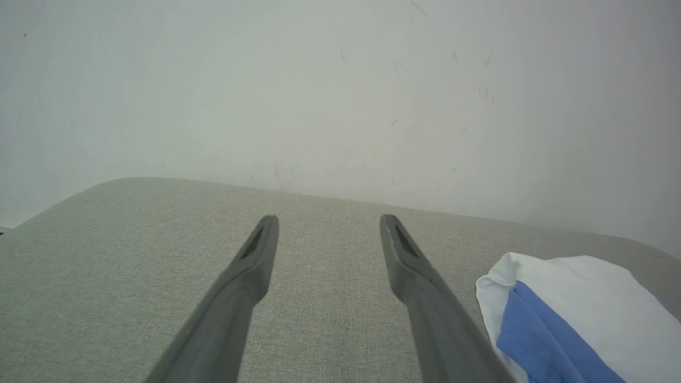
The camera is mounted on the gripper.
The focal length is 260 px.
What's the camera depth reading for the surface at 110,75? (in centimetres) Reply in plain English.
It's roughly 52.3 cm from the lens.
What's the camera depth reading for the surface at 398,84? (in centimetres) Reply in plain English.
It's roughly 51.1 cm from the lens.
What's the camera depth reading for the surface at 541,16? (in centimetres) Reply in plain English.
It's roughly 44.8 cm from the lens.
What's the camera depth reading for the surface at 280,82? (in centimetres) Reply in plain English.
It's roughly 51.9 cm from the lens.
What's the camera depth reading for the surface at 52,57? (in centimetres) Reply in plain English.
It's roughly 50.8 cm from the lens.
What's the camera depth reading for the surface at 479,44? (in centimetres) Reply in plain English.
It's roughly 47.4 cm from the lens.
